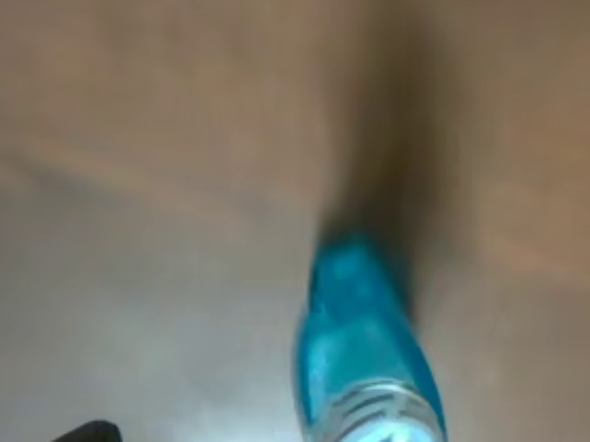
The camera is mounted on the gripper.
1. The spot at pixel (172, 206): less than 46 centimetres from camera? Yes or no?
yes
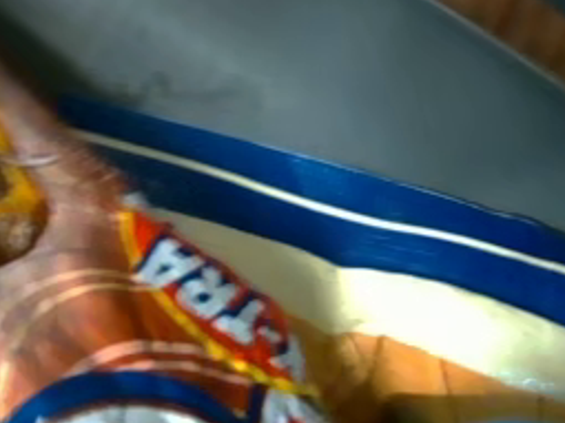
2. The spot at pixel (116, 390): less than 4 centimetres from camera? Yes or no?
no
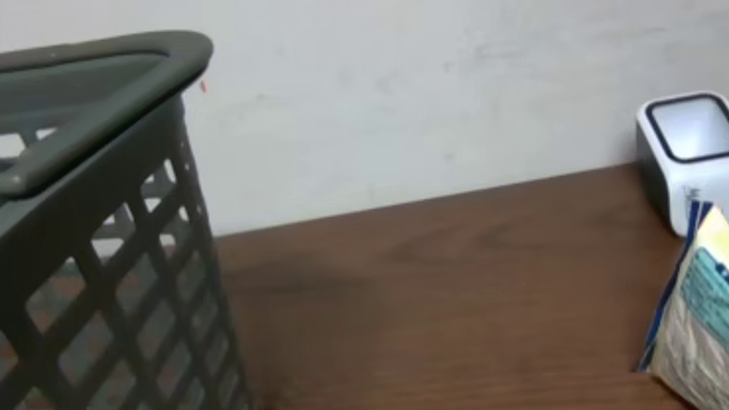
3. The spot at pixel (174, 10): less than 30 centimetres from camera? Yes or no?
no
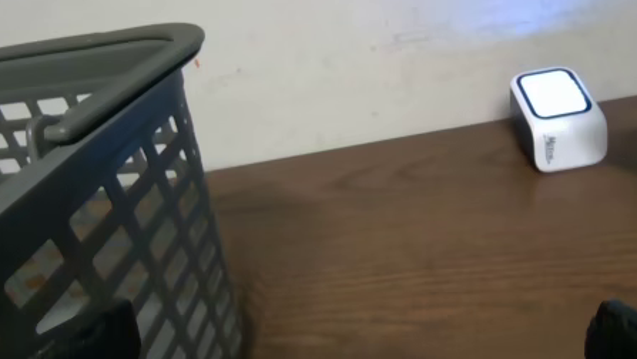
4. The spot at pixel (622, 171): less than 100 centimetres from camera? Yes or no?
yes
